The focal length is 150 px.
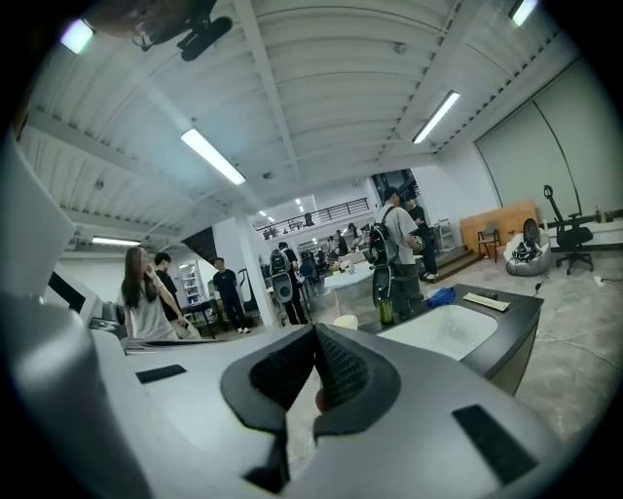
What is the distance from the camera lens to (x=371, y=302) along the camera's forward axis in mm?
2786

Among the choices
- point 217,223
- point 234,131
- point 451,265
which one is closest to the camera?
point 234,131

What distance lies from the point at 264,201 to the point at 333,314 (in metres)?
2.861

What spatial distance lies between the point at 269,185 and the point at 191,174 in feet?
5.225

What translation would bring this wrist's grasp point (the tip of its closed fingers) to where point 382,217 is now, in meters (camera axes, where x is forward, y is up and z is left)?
(1.442, 0.431, -0.746)

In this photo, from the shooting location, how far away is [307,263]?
13.679ft

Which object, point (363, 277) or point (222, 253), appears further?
point (222, 253)

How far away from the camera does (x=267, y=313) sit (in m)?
3.074

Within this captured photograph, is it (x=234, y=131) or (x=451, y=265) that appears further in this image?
(x=451, y=265)

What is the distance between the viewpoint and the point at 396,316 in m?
0.620

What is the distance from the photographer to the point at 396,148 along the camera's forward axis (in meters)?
2.715

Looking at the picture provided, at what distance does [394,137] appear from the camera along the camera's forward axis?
2290 mm

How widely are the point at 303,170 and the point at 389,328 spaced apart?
10.332 ft

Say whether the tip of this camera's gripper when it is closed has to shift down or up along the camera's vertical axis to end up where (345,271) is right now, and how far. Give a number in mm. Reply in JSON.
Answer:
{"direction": "down", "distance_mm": 292}

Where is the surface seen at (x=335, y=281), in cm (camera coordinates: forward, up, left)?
(215.0, -43.9, -28.7)

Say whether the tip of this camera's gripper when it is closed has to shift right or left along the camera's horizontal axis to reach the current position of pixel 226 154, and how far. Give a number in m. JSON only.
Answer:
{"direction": "left", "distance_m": 1.339}

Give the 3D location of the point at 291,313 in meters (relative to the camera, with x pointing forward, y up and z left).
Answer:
(2.506, -1.104, 0.437)

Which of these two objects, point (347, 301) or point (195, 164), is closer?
point (195, 164)

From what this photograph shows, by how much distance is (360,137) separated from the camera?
2253mm

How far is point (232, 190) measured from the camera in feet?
8.952

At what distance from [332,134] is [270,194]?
182.4 centimetres

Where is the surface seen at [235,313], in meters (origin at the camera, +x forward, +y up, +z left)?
(3.025, -1.430, 1.873)

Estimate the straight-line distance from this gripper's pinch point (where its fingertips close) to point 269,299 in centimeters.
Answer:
345.4

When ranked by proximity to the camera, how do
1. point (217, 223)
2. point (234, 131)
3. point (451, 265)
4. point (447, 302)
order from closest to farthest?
point (447, 302) → point (234, 131) → point (451, 265) → point (217, 223)

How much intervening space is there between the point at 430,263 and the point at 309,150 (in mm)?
3235

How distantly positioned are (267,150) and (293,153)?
17.05 inches

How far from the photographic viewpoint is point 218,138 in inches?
57.37
